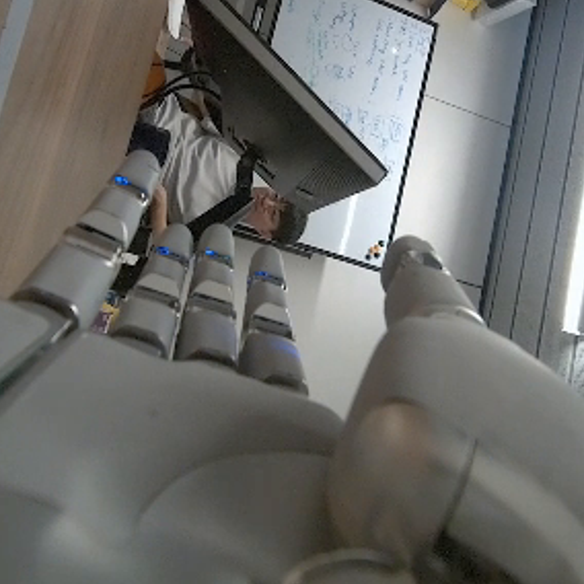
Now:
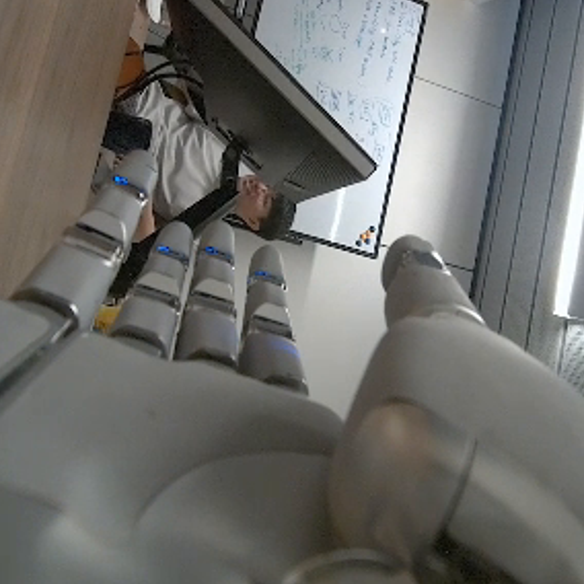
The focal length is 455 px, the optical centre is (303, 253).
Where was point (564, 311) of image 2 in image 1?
[573, 328]
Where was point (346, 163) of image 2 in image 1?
[357, 169]
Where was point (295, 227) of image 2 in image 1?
[304, 238]
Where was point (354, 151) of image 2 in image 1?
[365, 156]
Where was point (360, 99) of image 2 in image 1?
[371, 116]
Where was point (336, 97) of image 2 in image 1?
[347, 114]
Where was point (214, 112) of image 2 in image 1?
[231, 121]
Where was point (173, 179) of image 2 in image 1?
[188, 190]
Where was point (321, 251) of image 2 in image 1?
[331, 265]
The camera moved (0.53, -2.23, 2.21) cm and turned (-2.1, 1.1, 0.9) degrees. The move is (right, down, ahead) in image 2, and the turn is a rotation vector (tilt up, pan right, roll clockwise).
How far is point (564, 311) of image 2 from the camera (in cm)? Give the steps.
Same point in image 1: (573, 328)
Lens distortion: small
Corrected for the turn = (573, 328) rotated by (2.1, -1.1, -0.9) degrees = (561, 306)
Disparity in y = 306 - 311 = -5 px, too small to triangulate
Depth by eye ≈ 169.6 cm
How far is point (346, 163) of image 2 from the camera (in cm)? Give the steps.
Same point in image 1: (357, 169)
Lens distortion: small, but non-square pixels can throw off triangulation
Depth by eye ≈ 63.3 cm
